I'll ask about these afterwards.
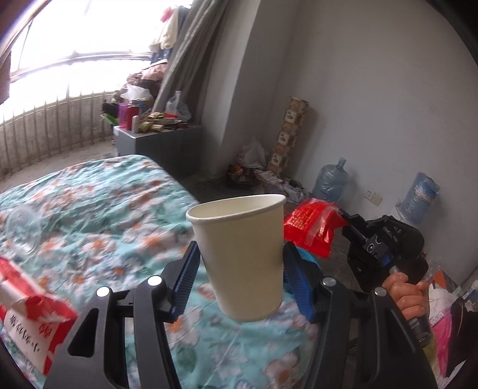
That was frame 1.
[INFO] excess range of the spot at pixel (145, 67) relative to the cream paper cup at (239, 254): 116.8cm
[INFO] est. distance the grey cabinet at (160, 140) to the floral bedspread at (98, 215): 86.7cm
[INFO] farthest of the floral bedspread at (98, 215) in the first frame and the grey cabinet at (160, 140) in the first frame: the grey cabinet
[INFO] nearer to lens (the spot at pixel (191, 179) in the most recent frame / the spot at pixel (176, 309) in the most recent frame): the spot at pixel (176, 309) in the most recent frame
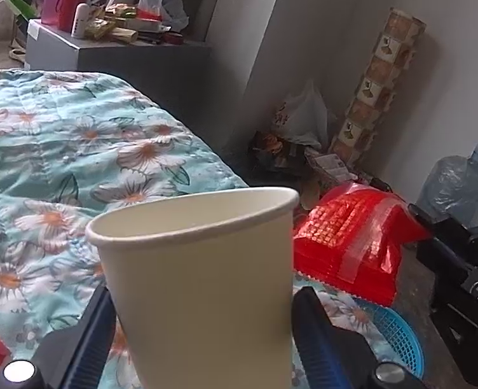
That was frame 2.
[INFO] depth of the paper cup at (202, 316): 9.2cm
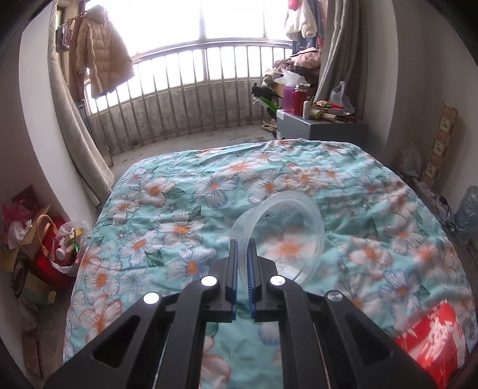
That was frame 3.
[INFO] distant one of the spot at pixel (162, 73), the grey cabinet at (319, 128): the spot at pixel (162, 73)
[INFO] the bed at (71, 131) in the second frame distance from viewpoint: 37.1cm
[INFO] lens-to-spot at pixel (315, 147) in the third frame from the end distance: 150.3cm
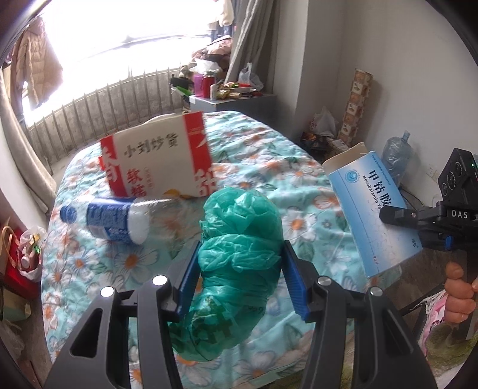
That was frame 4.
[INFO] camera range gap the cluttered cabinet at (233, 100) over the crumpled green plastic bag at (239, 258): 95.1cm
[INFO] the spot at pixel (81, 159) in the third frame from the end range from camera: 35.0cm
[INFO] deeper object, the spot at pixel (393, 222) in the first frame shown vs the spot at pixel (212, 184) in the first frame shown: the spot at pixel (212, 184) in the first frame shown
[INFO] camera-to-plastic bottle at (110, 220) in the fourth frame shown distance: 18.5cm
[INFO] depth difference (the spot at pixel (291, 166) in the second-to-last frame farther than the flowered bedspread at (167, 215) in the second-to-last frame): 4.1cm
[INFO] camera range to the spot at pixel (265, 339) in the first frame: 18.8cm
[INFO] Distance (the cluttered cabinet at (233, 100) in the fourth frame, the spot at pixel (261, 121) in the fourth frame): 34.7cm
